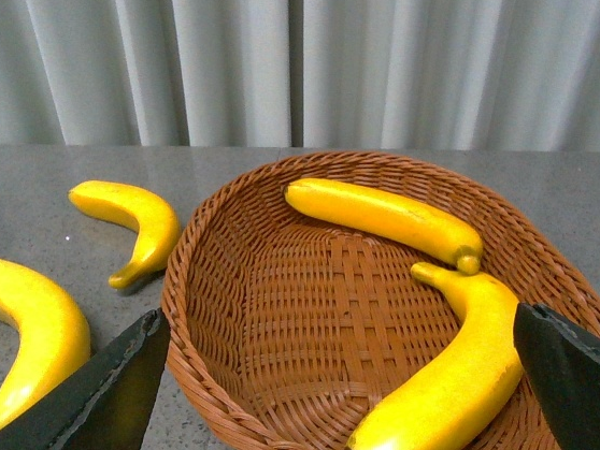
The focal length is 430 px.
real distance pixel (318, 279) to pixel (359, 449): 0.169 metres.
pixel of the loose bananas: (24, 329)
